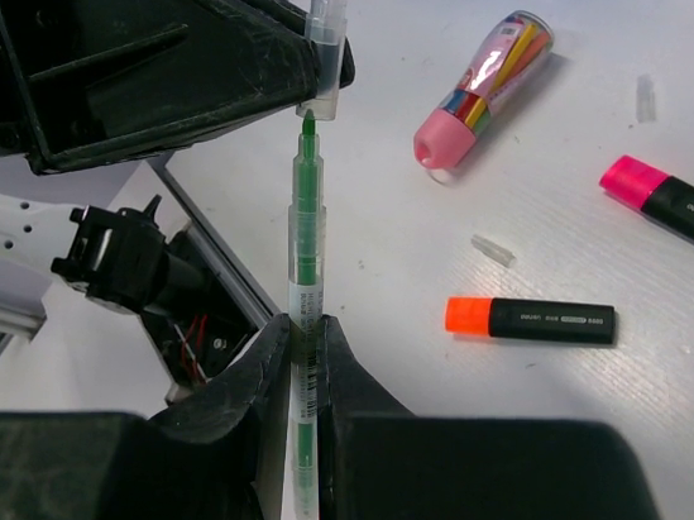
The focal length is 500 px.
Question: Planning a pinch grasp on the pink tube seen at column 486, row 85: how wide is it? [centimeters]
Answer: roughly 3.8 cm

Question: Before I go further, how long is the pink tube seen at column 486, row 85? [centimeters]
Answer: roughly 13.6 cm

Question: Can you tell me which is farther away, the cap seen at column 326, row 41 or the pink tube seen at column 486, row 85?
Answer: the pink tube

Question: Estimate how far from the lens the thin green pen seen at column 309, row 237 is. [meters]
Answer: roughly 0.131 m

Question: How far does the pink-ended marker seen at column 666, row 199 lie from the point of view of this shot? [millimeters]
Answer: roughly 293 mm

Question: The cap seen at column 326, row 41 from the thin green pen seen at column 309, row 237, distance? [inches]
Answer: roughly 1.9 in

